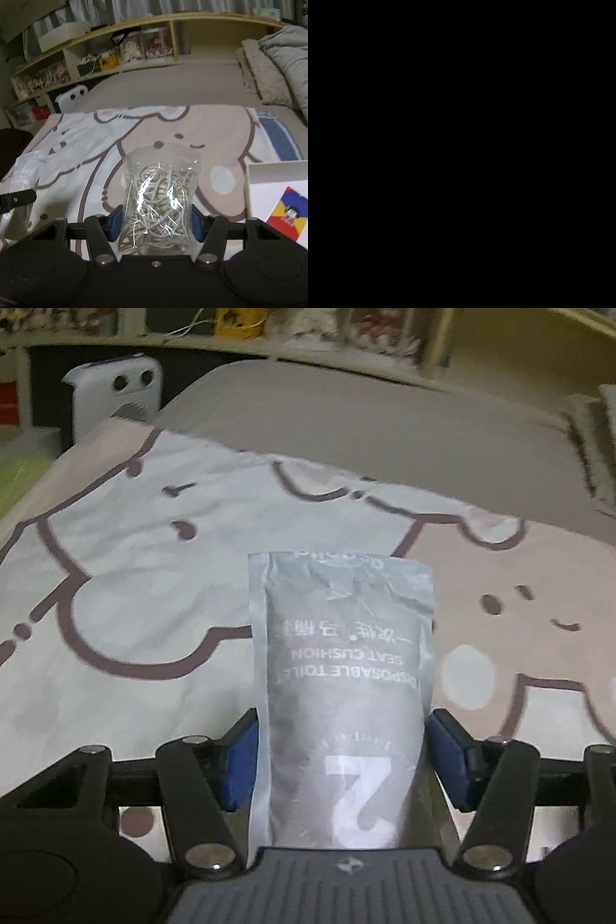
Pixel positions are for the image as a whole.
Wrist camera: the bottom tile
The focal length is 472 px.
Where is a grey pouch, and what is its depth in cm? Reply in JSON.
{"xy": [343, 686], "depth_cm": 13.7}
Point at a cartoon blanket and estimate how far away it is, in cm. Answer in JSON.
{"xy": [110, 604], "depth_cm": 30.5}
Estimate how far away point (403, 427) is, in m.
0.737
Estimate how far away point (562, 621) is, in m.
0.429
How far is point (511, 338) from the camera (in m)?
1.050
